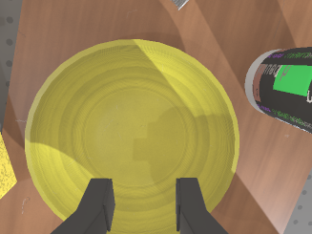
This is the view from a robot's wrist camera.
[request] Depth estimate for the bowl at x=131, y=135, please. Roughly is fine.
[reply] 8 inches
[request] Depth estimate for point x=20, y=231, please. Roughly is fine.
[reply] 9 inches
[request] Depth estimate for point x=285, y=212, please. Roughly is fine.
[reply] 9 inches
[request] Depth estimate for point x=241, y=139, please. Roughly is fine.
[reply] 9 inches
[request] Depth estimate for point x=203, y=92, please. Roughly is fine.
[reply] 8 inches
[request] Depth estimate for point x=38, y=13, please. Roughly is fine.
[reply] 8 inches
